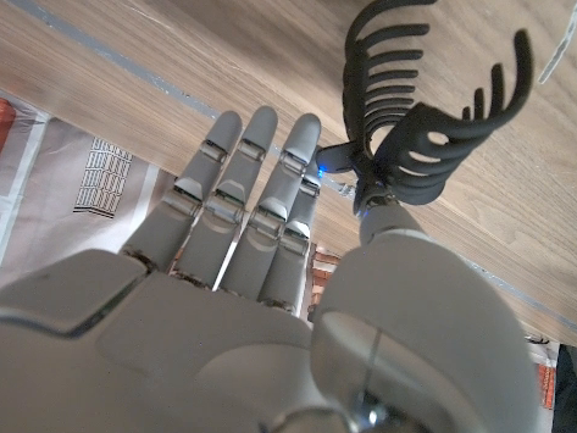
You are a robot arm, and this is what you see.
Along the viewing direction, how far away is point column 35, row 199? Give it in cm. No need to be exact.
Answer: Around 40 cm.
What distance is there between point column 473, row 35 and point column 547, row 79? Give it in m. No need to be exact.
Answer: I get 0.04 m.
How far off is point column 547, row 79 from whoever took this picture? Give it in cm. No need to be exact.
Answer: That's 15 cm.
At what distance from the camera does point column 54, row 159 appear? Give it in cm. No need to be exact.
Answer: The depth is 41 cm.
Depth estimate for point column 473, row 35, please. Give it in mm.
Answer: It's roughly 136 mm from the lens.
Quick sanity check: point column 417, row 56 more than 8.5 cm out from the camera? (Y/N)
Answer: Y
